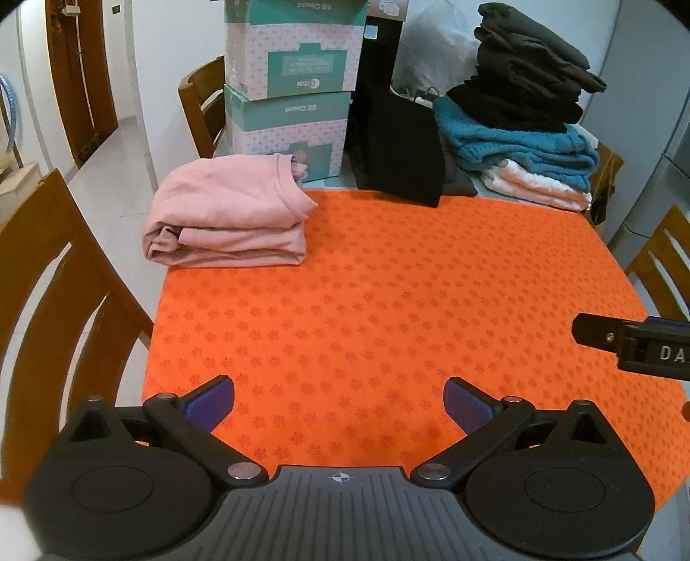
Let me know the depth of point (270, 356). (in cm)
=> 29.6 cm
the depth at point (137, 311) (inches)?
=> 19.1 in
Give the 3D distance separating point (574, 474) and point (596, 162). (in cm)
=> 73.7 cm
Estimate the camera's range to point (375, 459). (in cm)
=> 24.7 cm
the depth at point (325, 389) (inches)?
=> 11.2 in
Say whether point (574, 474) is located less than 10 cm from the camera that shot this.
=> Yes
